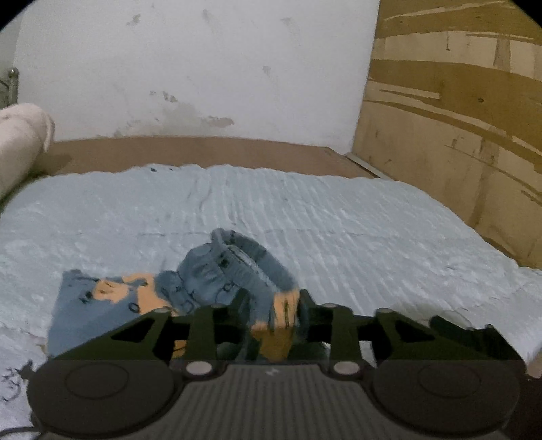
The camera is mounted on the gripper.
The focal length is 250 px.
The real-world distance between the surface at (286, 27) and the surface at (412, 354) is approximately 150 centimetres.
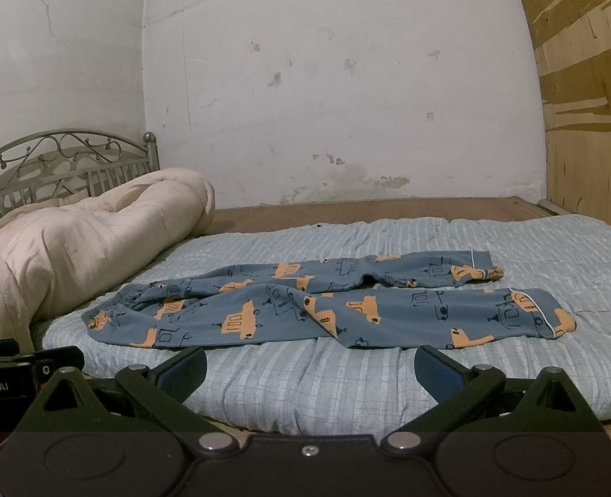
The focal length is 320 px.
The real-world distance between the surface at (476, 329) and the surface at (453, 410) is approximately 26 centimetres.
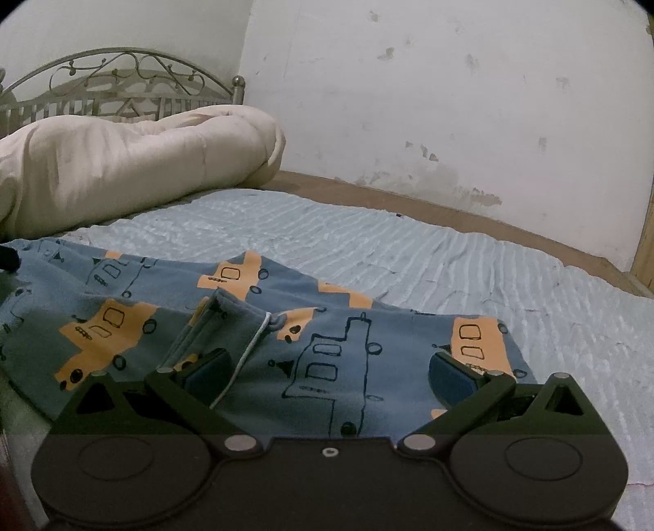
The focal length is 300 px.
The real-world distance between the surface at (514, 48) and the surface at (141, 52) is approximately 171 centimetres.
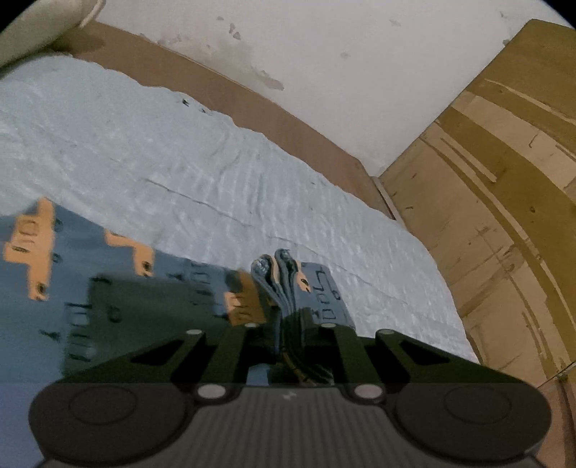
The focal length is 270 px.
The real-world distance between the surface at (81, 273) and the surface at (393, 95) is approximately 146 centimetres.
